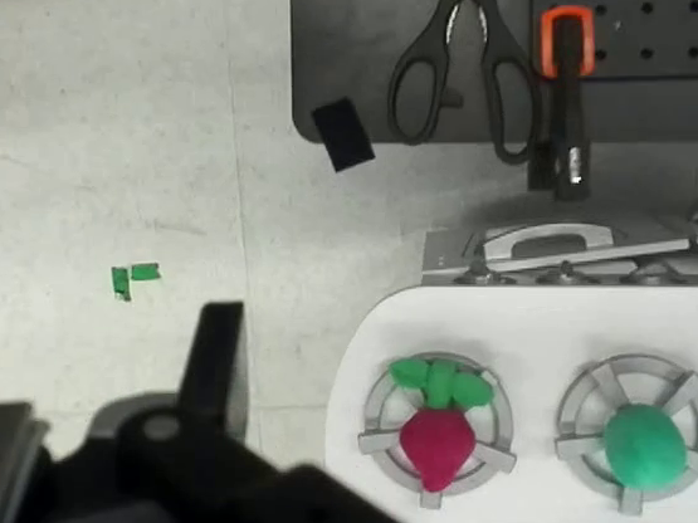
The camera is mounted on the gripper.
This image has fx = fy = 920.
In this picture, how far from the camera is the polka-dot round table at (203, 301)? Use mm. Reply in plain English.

This photo doesn't show any polka-dot round table.

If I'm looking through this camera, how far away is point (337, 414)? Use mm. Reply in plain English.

857 mm.

